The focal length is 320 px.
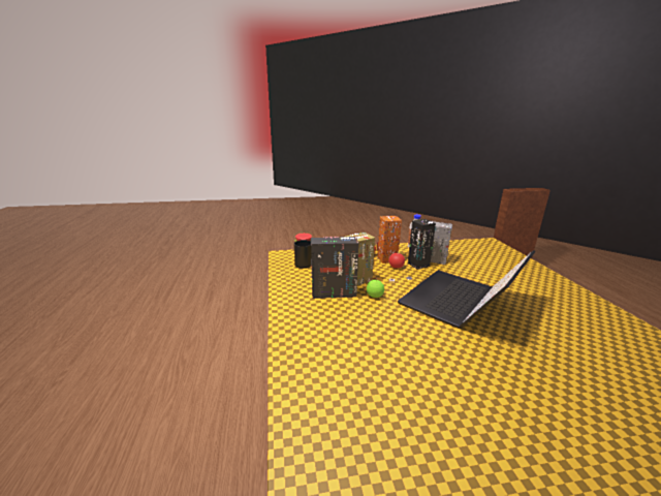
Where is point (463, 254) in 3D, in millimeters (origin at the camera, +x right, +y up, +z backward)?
(618, -31, -1507)

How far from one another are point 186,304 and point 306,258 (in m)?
1.598

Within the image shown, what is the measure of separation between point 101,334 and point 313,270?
188.6cm

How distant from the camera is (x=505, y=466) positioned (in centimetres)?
59.9

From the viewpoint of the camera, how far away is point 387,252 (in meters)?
1.393

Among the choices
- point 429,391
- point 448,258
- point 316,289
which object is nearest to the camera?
point 429,391

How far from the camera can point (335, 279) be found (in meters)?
1.114

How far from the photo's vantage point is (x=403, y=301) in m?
1.104

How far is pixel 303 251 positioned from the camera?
1326mm

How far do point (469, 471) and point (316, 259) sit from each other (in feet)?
2.238

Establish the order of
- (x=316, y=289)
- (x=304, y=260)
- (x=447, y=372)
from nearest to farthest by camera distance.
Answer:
(x=447, y=372)
(x=316, y=289)
(x=304, y=260)

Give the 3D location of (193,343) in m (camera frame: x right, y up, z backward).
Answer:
(-0.881, -0.615, -2.084)

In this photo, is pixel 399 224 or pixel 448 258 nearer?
pixel 399 224

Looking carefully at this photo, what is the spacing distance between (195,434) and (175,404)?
23.6 cm

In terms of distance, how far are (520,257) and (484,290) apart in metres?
0.446

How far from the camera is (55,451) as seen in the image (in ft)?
4.646

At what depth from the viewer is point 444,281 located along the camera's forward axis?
1.237 m

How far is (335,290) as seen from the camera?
1.131 metres

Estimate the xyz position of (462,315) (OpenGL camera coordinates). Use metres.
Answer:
(0.418, -0.215, -1.027)

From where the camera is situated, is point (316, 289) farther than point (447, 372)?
Yes

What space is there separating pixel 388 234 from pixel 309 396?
2.595 ft

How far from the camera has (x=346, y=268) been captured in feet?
3.611

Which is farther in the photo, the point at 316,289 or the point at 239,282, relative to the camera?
the point at 239,282
